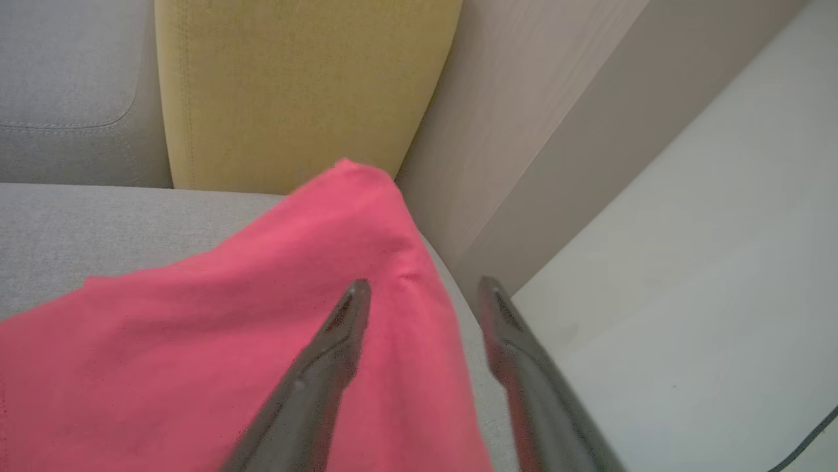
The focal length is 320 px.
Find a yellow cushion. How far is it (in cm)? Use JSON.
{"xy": [298, 79], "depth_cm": 34.0}
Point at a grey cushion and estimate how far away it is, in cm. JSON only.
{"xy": [82, 136], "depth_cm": 35.2}
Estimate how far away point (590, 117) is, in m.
0.313
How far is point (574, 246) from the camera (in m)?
0.524
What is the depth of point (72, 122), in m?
0.344
